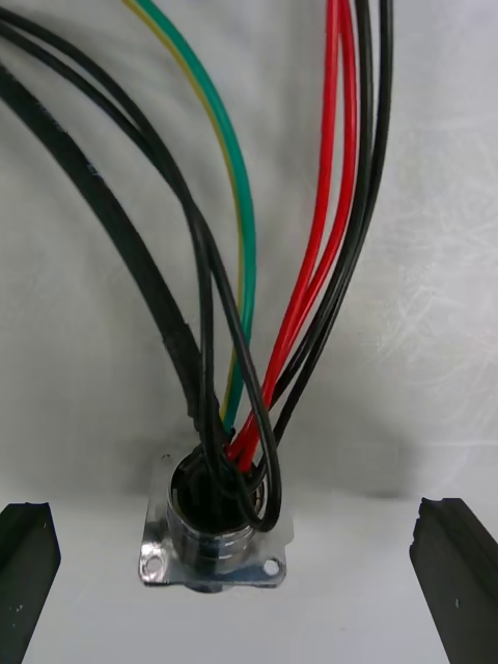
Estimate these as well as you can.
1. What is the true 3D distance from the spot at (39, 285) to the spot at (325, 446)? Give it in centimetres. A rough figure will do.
approx. 8 centimetres
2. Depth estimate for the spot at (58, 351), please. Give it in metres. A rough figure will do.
approx. 0.10 metres
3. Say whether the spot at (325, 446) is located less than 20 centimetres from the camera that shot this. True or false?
true
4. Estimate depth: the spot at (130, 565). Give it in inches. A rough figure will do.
approx. 5 inches
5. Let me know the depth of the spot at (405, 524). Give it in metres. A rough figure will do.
approx. 0.12 metres
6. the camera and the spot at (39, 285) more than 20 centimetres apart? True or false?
false
